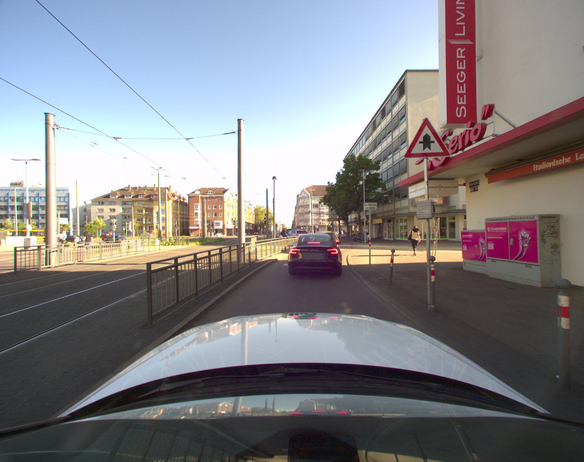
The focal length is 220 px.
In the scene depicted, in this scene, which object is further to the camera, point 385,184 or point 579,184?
point 385,184

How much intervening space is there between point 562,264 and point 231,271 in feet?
28.0

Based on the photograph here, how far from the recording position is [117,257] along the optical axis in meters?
12.9

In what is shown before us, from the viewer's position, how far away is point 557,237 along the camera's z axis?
5.21 m

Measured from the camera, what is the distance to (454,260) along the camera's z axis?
995cm

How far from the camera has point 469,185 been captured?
25.4 ft

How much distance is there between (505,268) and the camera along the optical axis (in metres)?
6.01

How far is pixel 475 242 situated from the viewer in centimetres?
712

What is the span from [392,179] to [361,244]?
12676 mm

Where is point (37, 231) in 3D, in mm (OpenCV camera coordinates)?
(-73130, 387, 61820)

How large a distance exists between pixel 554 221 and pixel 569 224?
24 cm

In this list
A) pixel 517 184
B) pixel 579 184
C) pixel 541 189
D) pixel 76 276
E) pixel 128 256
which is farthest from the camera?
pixel 128 256

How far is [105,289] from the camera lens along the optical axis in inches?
221

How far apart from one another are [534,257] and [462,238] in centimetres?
242

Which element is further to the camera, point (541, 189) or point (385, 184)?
point (385, 184)

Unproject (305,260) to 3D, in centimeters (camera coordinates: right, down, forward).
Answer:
(29, 98, 697)

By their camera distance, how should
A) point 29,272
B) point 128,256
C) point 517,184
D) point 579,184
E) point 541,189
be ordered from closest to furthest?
point 579,184
point 541,189
point 517,184
point 29,272
point 128,256

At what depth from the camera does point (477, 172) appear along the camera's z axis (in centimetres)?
730

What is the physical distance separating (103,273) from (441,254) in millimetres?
16720

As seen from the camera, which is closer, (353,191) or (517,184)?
(517,184)

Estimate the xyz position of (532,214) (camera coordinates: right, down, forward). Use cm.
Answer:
(624, -40, 577)

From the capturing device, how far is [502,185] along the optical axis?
6.58 meters

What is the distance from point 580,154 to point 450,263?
5.36 m
